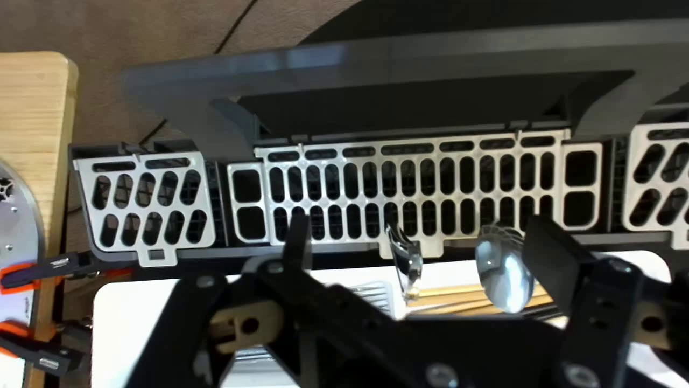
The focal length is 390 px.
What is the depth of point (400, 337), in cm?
7.9
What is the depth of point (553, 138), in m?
0.24
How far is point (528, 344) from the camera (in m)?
0.09
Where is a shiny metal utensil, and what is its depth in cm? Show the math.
Position in the image: (407, 257)
Opposite edges: (394, 263), (421, 255)
Apparent size = sqrt((421 - 394)^2 + (263 - 255)^2) = 28 px
True size ≈ 1.8 cm
Distance = focal length * true size / apparent size = 390 * 1.8 / 28 = 25.1 cm
